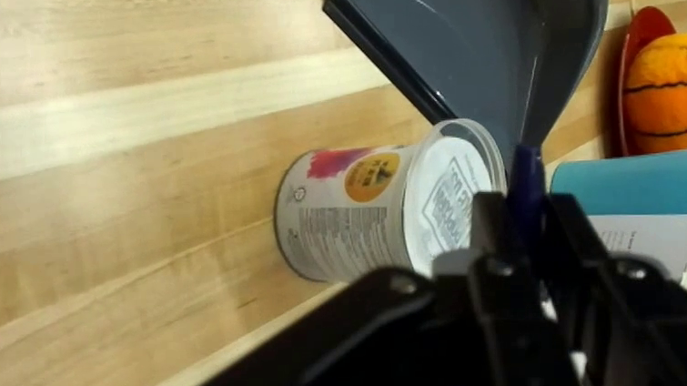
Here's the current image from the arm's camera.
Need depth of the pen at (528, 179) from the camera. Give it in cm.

15.8 centimeters

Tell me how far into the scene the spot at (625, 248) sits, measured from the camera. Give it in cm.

48.3 centimeters

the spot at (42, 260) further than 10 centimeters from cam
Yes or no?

yes

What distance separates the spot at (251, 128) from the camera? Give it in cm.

34.8 centimeters

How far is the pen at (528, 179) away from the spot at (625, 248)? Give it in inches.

14.5 inches

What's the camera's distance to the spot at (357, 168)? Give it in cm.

32.9 centimeters

